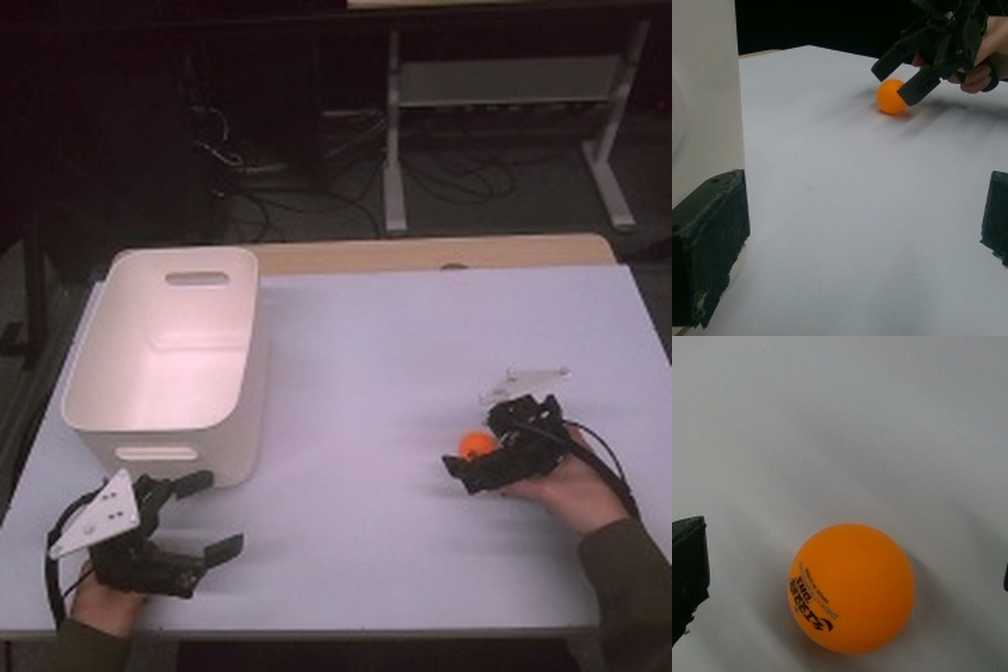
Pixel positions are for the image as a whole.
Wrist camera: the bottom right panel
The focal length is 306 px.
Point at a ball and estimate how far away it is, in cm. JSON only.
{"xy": [851, 587], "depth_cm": 8.2}
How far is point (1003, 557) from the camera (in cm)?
12.0
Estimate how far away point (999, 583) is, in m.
0.115
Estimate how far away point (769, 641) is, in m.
0.108
